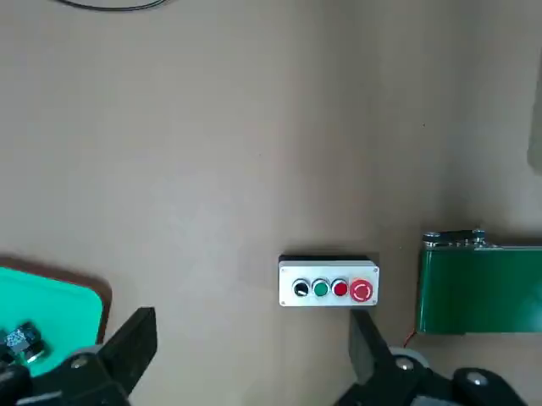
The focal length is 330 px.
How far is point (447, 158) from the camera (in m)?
0.60
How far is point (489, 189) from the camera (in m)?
0.61
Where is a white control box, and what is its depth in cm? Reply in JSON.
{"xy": [309, 282], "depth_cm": 55.8}
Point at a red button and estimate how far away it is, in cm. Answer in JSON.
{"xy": [362, 288], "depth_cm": 54.6}
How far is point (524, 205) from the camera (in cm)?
61.2
